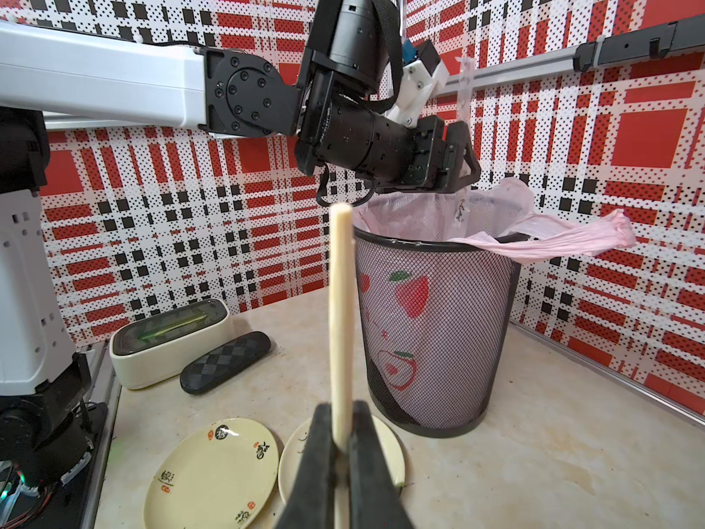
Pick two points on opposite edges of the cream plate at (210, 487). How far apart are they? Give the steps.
Physical size ~ 15.1 cm
Edges: (156, 473), (276, 473)
Apparent size = 276 - 156 = 120 px
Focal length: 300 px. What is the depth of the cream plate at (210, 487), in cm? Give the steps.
Depth = focal length * physical size / apparent size = 300 * 15.1 / 120 = 37.8 cm
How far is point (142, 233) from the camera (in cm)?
63.3
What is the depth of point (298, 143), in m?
0.288
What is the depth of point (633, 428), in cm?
40.5
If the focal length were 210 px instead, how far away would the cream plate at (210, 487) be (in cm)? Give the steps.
Depth = focal length * physical size / apparent size = 210 * 15.1 / 120 = 26.4 cm
